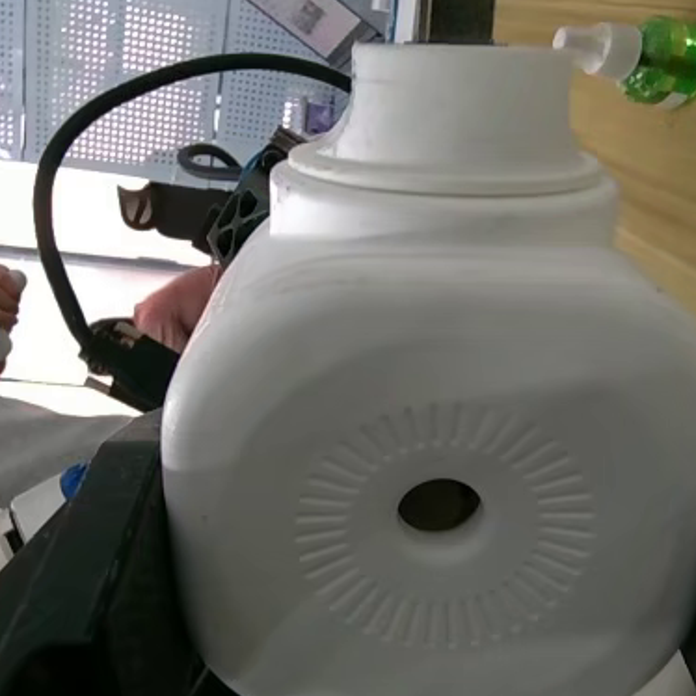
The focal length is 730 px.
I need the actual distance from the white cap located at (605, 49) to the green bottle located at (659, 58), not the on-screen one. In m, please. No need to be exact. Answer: 0.03
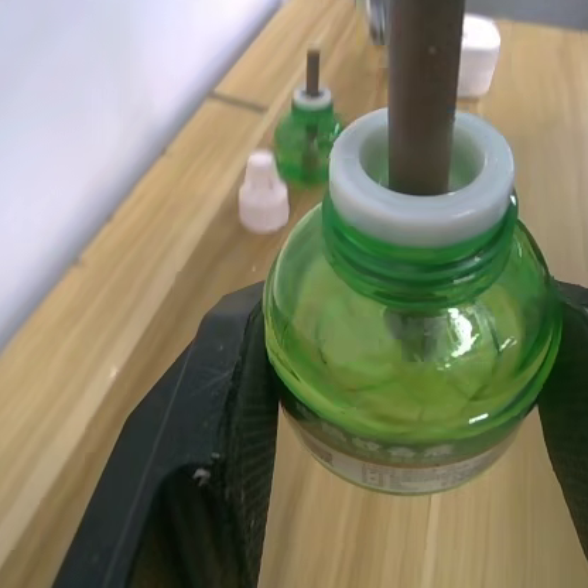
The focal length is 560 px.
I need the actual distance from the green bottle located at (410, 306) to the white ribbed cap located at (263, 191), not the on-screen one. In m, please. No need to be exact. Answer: 0.23
